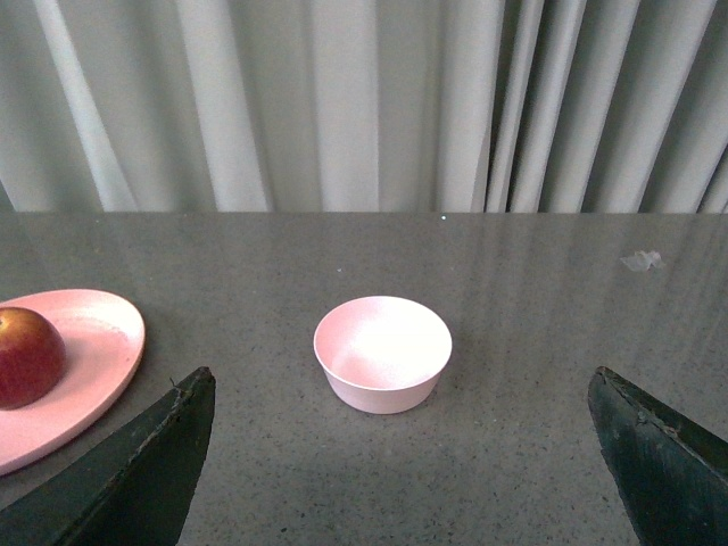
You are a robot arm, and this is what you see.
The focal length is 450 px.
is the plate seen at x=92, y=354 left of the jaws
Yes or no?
Yes.
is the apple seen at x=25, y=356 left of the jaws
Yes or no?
Yes.
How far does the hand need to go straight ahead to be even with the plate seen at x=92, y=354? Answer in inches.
~10.5 in.
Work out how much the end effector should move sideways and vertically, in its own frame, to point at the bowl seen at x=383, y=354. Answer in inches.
Right 0.4 in, down 8.6 in.
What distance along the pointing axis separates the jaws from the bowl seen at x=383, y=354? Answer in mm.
~274 mm.
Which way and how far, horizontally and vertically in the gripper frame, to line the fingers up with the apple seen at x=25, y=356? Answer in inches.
Left 11.4 in, down 6.8 in.
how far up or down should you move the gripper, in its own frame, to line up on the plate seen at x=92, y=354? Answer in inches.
Down 8.5 in.
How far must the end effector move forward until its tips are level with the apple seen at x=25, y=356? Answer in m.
~0.212 m.
